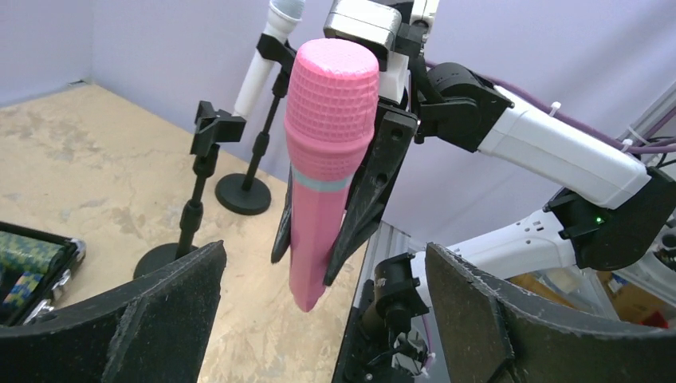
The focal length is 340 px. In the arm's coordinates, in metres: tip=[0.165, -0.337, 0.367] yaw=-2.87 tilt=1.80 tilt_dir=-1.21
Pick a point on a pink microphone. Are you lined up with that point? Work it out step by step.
Pink microphone: at (329, 120)
Spot straight below the gripper: below the image
Error right in the image ≈ -0.015 m
Error up in the image ≈ 0.035 m
Image right, in the arm's axes = (cos(yaw), sin(yaw)) = (cos(-2.87), sin(-2.87)) = (-0.963, -0.268)
Image up, in the arm's axes = (-sin(yaw), cos(yaw)) = (0.268, -0.963)
Move = error right · image right + error up · image up = -0.015 · (-0.963, -0.268) + 0.035 · (0.268, -0.963) = (0.024, -0.030) m
Goal = tip + move = (0.165, -0.337) + (0.024, -0.030) = (0.189, -0.367) m
Distance to move = √(0.024² + (-0.030)²) = 0.038 m
Lined up (within 0.02 m)? 0.038 ≥ 0.02, so no
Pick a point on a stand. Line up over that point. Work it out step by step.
Stand: at (219, 128)
Spot straight below the gripper: below the image
Error right in the image ≈ -0.091 m
Error up in the image ≈ 0.210 m
Image right, in the arm's axes = (cos(yaw), sin(yaw)) = (cos(-2.87), sin(-2.87)) = (-0.963, -0.268)
Image up, in the arm's axes = (-sin(yaw), cos(yaw)) = (0.268, -0.963)
Move = error right · image right + error up · image up = -0.091 · (-0.963, -0.268) + 0.210 · (0.268, -0.963) = (0.144, -0.178) m
Goal = tip + move = (0.165, -0.337) + (0.144, -0.178) = (0.309, -0.515) m
Distance to move = √(0.144² + (-0.178)²) = 0.229 m
Lined up already (within 0.02 m)? 0.229 ≥ 0.02, so no
